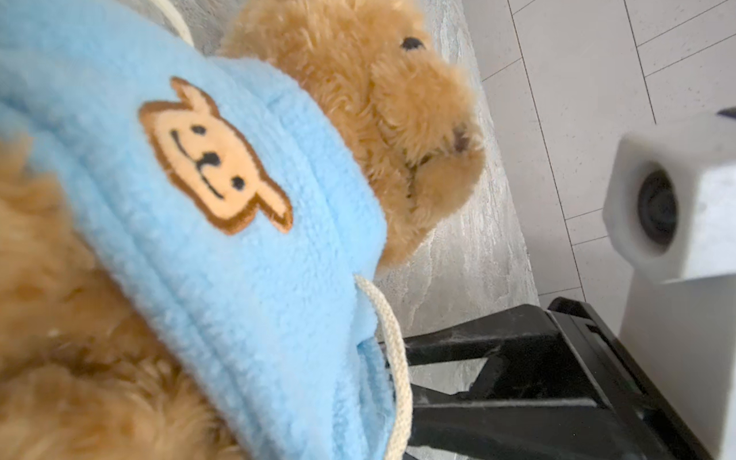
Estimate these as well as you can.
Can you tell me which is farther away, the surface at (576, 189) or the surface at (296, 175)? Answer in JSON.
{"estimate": "surface at (576, 189)"}
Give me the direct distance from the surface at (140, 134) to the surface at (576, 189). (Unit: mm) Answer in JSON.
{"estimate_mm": 657}
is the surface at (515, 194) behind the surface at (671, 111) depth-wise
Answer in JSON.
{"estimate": true}
